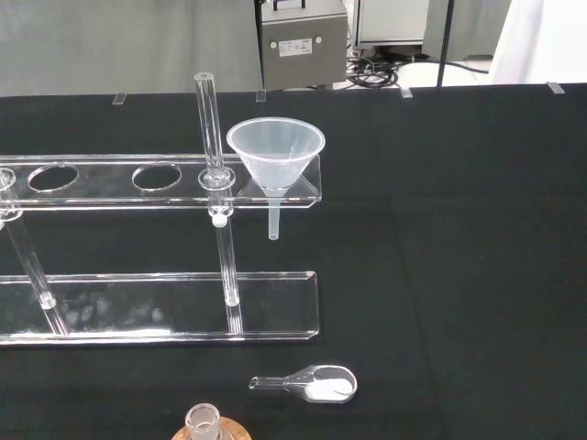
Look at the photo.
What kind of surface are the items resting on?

A table with a black covering

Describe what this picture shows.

A clear rack holding a plastic funnel and clear tube-like pieces stands on a black-covered table, with a small clear scoop of white material and the top of a glass vessel in front of it.

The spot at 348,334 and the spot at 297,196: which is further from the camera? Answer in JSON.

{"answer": "spot at 348,334"}

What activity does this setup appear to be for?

It looks like a lab task that involves transferring a white substance using a scoop and a funnel.

